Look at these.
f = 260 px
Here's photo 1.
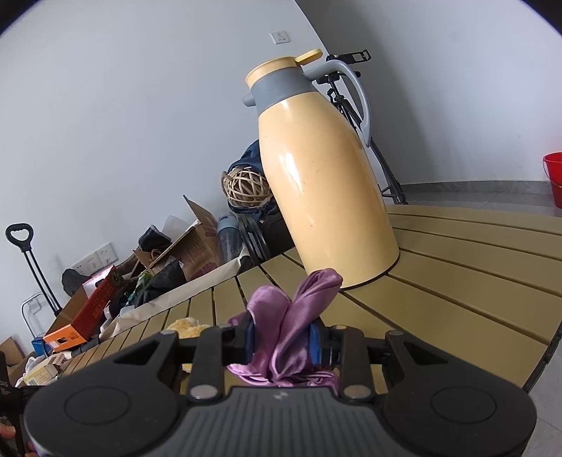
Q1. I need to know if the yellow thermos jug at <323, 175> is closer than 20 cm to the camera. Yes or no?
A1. No

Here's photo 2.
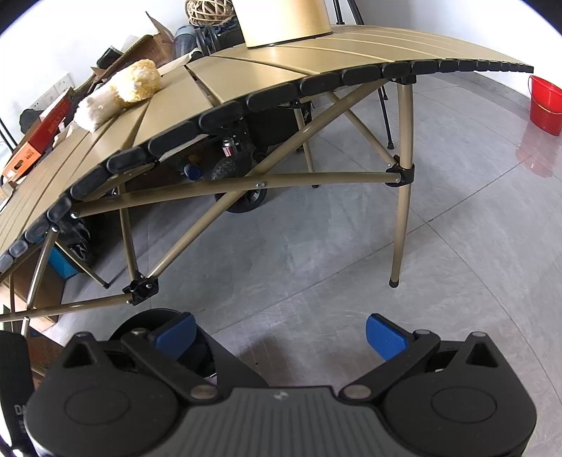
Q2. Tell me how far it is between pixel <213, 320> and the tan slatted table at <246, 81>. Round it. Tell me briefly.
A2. About 57 cm.

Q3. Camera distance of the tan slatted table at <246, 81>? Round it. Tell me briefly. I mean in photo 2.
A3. I'd estimate 15 cm.

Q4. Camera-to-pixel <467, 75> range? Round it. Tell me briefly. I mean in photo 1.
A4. Approximately 123 cm.

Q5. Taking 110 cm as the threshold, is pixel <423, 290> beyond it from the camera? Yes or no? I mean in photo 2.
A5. No

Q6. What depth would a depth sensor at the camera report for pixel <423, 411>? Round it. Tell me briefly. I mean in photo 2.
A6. Approximately 4 cm.

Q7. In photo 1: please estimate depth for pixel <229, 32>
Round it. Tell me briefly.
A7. 98 cm from the camera.

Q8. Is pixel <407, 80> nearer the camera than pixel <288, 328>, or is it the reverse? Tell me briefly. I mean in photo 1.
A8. I'd say pixel <288, 328>.

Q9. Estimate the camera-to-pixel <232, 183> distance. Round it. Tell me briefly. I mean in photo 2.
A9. The depth is 25 cm.

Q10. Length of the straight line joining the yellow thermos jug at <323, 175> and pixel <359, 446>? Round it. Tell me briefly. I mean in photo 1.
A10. Roughly 28 cm in a straight line.

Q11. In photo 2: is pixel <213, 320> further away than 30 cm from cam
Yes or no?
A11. Yes

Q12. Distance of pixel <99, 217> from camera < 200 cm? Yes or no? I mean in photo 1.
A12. Yes

